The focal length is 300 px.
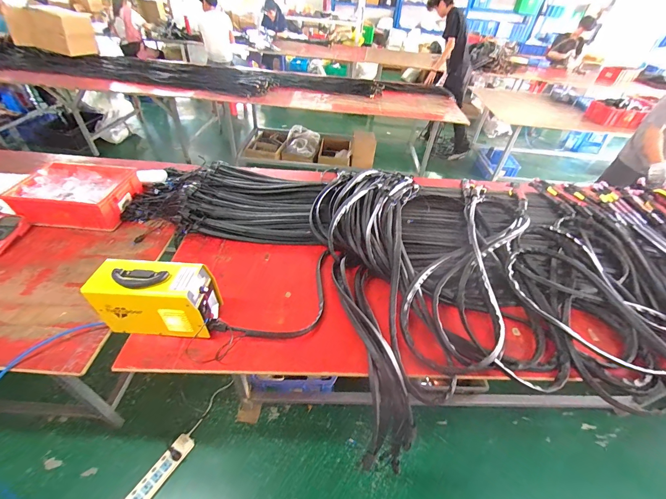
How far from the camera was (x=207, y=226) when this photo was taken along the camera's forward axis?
49.78 inches

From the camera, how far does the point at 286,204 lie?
1441mm

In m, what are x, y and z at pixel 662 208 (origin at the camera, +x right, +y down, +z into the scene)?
(1.746, -0.215, 1.595)

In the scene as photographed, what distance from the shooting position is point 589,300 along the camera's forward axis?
3.670ft

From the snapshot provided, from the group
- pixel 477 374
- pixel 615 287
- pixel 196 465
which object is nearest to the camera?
pixel 477 374

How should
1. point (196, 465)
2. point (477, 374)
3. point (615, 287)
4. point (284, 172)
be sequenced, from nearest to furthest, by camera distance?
point (477, 374) → point (615, 287) → point (196, 465) → point (284, 172)

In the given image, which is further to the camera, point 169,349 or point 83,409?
point 83,409

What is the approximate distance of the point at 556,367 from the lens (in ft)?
3.056

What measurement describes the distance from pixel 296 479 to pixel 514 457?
1.061m

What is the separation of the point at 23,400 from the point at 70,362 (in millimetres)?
839

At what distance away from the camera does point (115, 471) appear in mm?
1248

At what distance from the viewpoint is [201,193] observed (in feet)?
4.353

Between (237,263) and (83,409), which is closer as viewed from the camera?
(237,263)

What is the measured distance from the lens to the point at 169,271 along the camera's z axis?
83.5cm

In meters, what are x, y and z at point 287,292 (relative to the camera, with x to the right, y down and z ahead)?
(-0.166, 0.156, 1.103)

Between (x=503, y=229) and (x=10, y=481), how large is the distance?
7.497ft

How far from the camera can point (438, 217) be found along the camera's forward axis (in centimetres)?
142.5

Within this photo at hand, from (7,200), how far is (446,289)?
1.655 meters

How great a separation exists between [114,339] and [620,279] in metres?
2.175

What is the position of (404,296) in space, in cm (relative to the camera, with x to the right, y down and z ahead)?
(24.7, 16.2, 103.4)

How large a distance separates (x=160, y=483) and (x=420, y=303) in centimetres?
127.2

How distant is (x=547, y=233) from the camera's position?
4.387 feet

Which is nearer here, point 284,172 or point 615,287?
point 615,287
